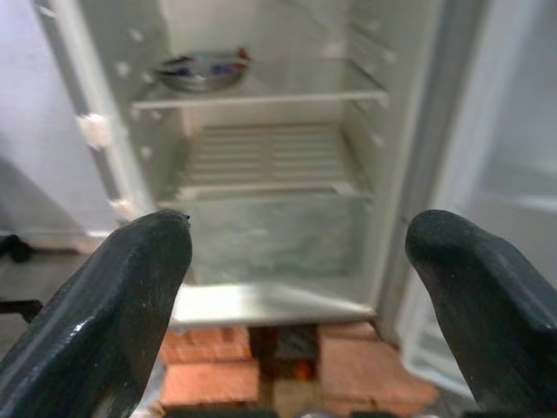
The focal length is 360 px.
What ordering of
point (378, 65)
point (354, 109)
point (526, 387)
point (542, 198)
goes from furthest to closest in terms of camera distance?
point (354, 109) → point (378, 65) → point (542, 198) → point (526, 387)

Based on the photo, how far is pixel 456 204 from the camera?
37.6cm

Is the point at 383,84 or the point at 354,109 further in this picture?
the point at 354,109

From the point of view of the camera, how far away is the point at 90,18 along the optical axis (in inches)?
16.38

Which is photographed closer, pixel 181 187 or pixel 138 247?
pixel 138 247

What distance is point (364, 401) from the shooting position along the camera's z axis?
0.65 metres

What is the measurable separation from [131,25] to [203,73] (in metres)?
0.12

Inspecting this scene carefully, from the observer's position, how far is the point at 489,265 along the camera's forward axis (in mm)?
69

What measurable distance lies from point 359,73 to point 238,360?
2.142 feet

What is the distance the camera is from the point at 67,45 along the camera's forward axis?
1.267ft

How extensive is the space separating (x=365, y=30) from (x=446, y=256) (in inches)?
23.80

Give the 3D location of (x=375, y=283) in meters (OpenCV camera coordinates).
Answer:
(0.174, 0.137, 0.656)

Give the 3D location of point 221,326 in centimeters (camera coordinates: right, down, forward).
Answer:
(-12.0, 23.4, 71.3)

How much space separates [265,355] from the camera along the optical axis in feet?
2.86

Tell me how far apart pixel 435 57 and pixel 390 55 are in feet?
0.42

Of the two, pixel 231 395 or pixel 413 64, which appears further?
pixel 231 395

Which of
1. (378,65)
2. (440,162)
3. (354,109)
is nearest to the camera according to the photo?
(440,162)

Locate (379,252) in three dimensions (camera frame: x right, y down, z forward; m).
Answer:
(0.171, 0.075, 0.615)

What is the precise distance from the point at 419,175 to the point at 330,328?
0.41 m

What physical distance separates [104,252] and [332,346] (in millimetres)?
702

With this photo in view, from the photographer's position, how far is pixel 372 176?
0.61 meters

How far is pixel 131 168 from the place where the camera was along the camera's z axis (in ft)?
1.69

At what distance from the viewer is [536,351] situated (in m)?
0.06
